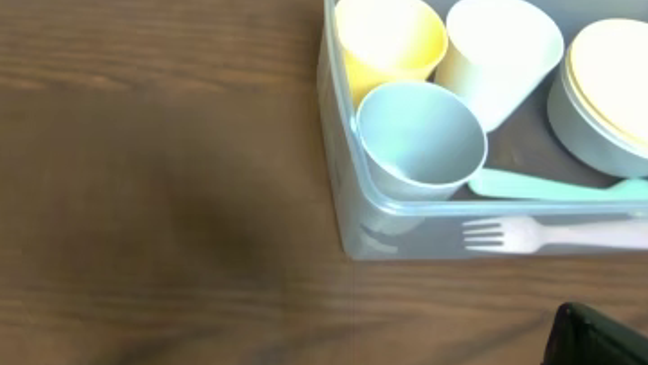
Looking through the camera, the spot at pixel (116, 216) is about 37.9 centimeters away.
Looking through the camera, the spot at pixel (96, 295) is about 35.1 centimeters away.
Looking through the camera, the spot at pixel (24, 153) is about 38.6 centimeters away.
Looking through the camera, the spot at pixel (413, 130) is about 38.4 centimeters away.
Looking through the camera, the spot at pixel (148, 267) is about 36.7 centimeters away.
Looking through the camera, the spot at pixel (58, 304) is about 34.4 centimeters away.
